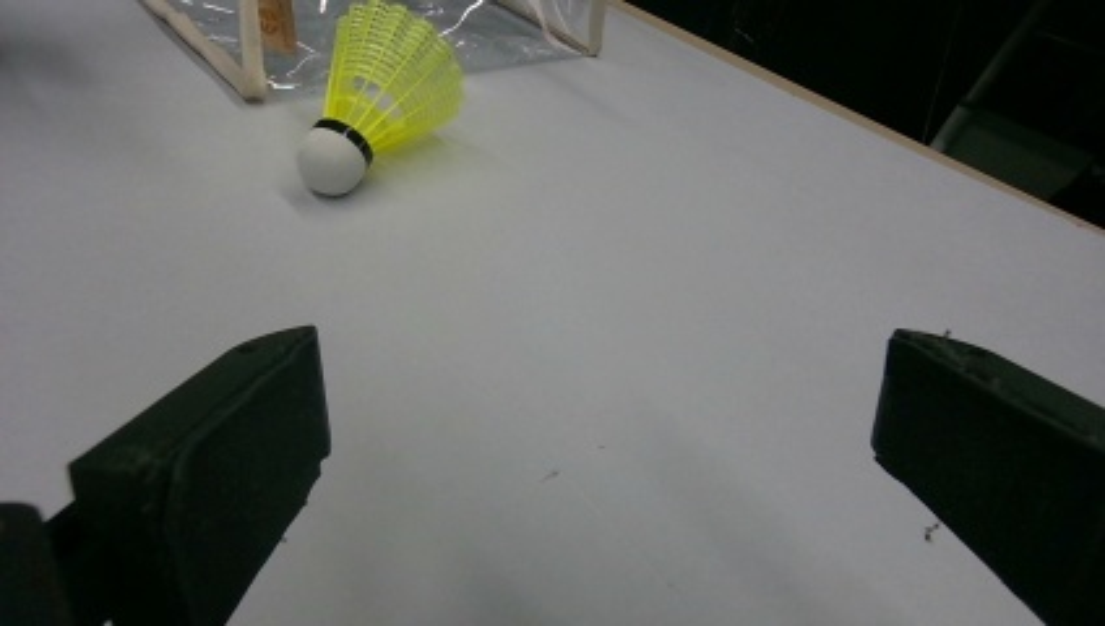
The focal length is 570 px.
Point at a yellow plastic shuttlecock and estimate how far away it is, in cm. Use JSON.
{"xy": [397, 76], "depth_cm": 23.7}
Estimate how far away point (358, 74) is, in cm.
23.5
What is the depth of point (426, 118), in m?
0.255
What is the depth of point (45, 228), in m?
0.195
